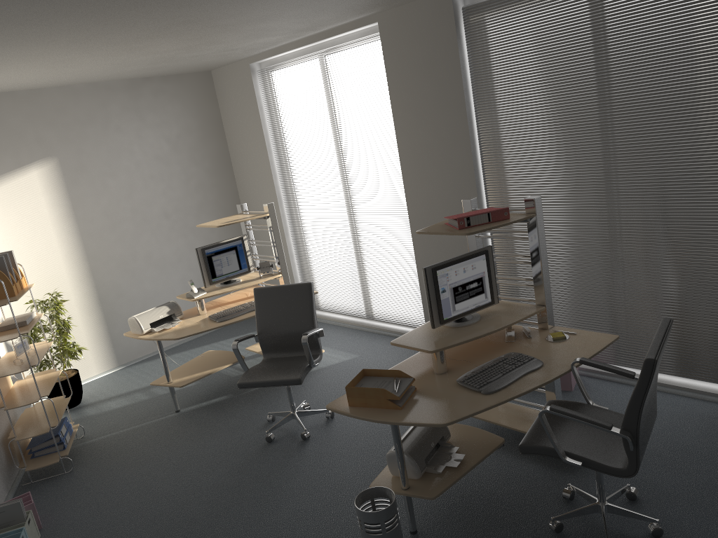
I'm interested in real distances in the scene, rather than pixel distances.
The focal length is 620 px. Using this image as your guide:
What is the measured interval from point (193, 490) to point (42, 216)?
3.50 meters

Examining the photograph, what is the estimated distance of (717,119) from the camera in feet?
12.1

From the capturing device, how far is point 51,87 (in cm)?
616

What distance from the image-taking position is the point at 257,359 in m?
6.34

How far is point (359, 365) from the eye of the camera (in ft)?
18.8

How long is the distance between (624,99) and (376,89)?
237 centimetres

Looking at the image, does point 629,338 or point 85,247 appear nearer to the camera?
point 629,338

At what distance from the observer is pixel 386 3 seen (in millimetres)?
4806

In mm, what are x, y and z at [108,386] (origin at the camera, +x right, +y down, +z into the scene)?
(-2552, 1196, 6331)

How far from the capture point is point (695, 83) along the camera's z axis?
3706 mm

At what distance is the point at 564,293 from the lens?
478 cm

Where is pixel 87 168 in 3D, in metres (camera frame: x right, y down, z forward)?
(-2.81, -1.04, 6.43)

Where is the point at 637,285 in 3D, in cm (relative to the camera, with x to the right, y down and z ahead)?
(194, 11, 434)

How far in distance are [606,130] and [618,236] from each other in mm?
735

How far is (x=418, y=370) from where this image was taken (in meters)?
3.62

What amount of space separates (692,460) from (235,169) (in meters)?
5.74

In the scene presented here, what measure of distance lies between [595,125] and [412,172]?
1.69 m

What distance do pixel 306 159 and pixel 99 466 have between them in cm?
354

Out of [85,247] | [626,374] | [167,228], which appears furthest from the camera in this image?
[167,228]

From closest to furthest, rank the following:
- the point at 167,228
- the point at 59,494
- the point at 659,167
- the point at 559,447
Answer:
the point at 559,447 → the point at 659,167 → the point at 59,494 → the point at 167,228

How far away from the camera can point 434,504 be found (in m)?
3.57

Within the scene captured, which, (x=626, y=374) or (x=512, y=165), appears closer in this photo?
(x=626, y=374)

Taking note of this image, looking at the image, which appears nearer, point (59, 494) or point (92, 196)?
point (59, 494)
